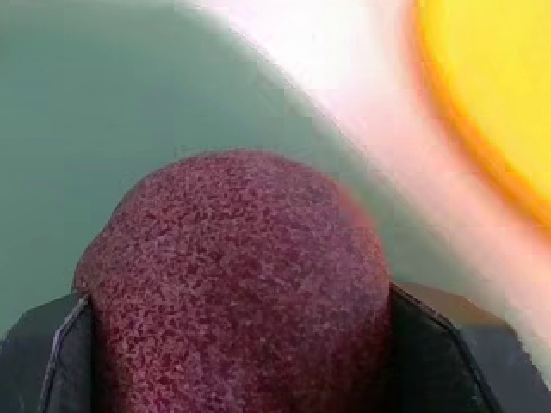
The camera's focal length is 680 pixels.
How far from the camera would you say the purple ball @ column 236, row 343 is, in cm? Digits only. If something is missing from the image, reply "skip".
8.1

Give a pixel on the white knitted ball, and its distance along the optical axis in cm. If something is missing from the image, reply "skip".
skip

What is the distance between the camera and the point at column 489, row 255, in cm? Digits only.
18.2

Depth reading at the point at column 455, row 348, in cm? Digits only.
7.6

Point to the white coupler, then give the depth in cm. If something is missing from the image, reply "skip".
skip

